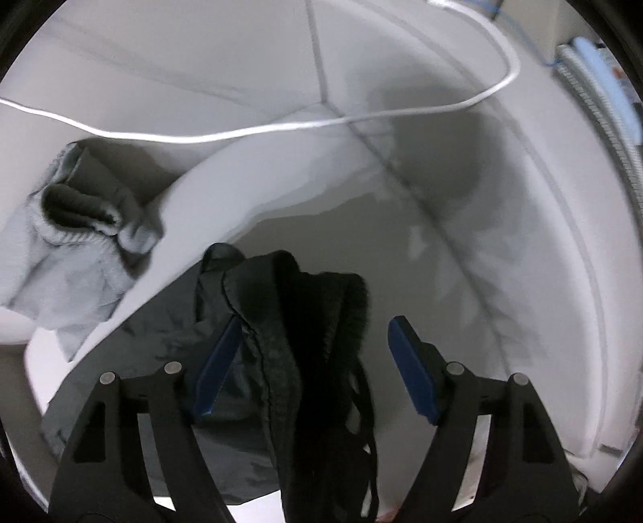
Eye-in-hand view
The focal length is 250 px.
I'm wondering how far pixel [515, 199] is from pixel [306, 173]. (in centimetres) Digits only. 25.3
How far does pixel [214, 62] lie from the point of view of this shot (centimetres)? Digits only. 20.7
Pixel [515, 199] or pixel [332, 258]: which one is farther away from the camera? pixel [332, 258]
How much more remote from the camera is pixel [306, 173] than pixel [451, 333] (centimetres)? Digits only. 4.8
